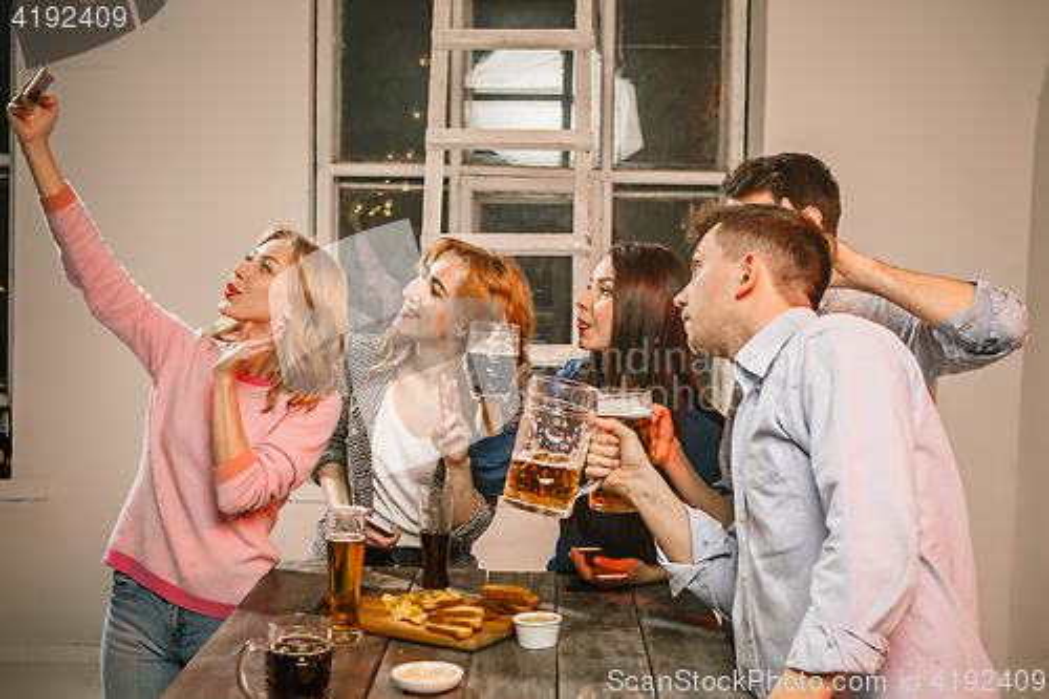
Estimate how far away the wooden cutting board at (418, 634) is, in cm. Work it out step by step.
Edges: (359, 613), (513, 634)
Actual size ~ 27.0 cm
Apparent size = sqrt((513 - 359)**2 + (634 - 613)**2) = 155 px
Focal length ~ 820 px
Distance = focal length * actual size / apparent size = 820 * 27.0 / 155 = 142.8 cm
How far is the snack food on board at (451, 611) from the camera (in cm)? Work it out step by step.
Edges: (385, 611), (540, 600)
Actual size ~ 28.2 cm
Apparent size = sqrt((540 - 385)**2 + (611 - 600)**2) = 155 px
Distance = focal length * actual size / apparent size = 820 * 28.2 / 155 = 149.2 cm
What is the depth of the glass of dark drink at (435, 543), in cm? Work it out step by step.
Edges: (432, 486), (432, 589)
Actual size ~ 20.8 cm
Apparent size = 589 - 486 = 103 px
Distance = focal length * actual size / apparent size = 820 * 20.8 / 103 = 165.6 cm
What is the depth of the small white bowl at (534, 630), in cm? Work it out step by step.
Edges: (512, 620), (561, 620)
Actual size ~ 8.4 cm
Apparent size = 561 - 512 = 49 px
Distance = focal length * actual size / apparent size = 820 * 8.4 / 49 = 140.6 cm
